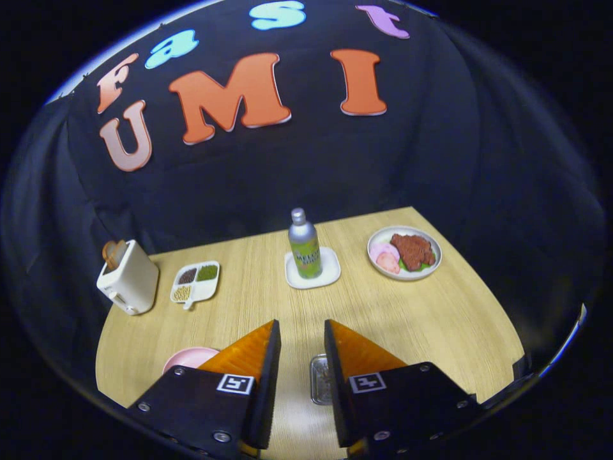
(1) How far does the green bottle at column 304, row 246 lie from the point of view of this shot, in metres?
Solution: Roughly 0.44 m
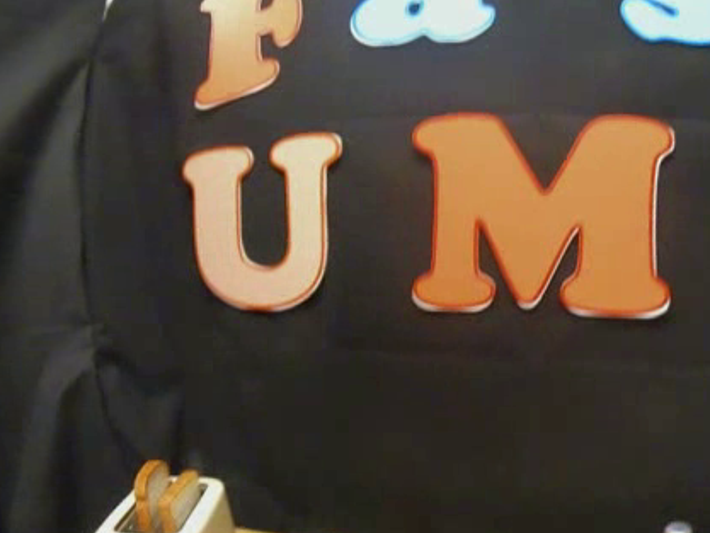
(2) How far does pixel column 438, row 29 lie from the point of view of this shot, in metres?
Solution: Roughly 0.80 m
